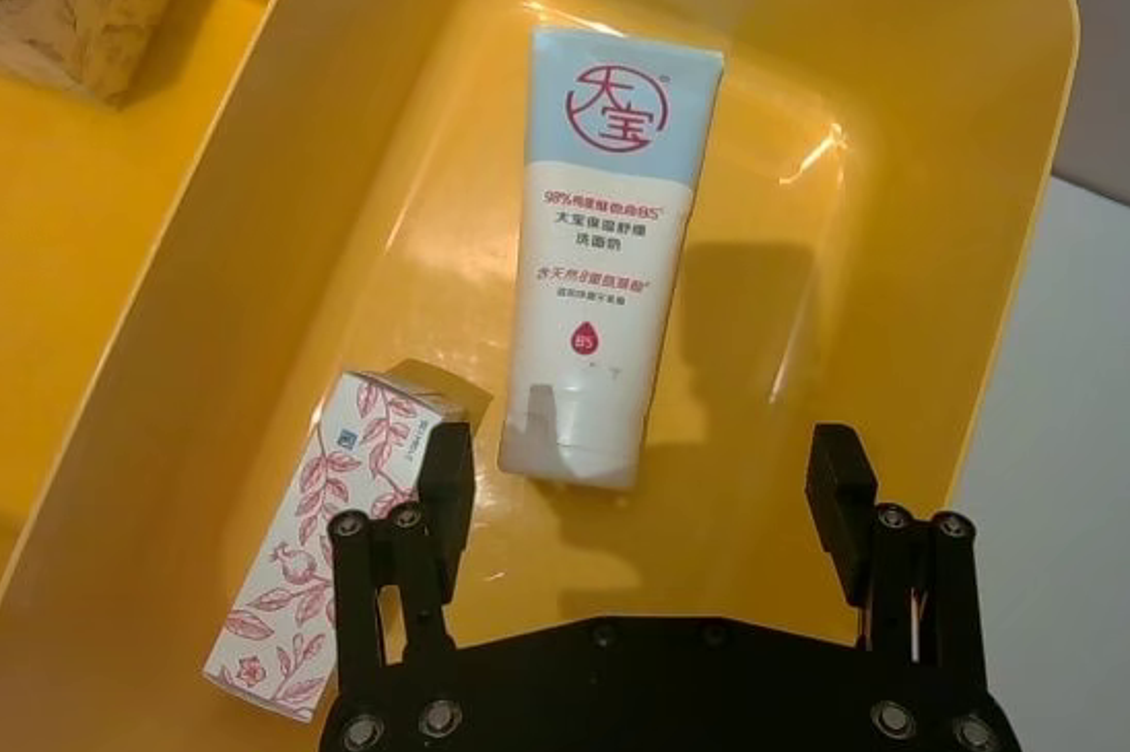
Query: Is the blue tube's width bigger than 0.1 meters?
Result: nope
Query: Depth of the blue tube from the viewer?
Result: approximately 0.254 meters
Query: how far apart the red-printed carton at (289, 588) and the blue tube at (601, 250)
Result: approximately 0.135 meters
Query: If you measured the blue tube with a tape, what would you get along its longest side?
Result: approximately 0.142 meters
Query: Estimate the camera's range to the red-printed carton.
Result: approximately 0.230 meters
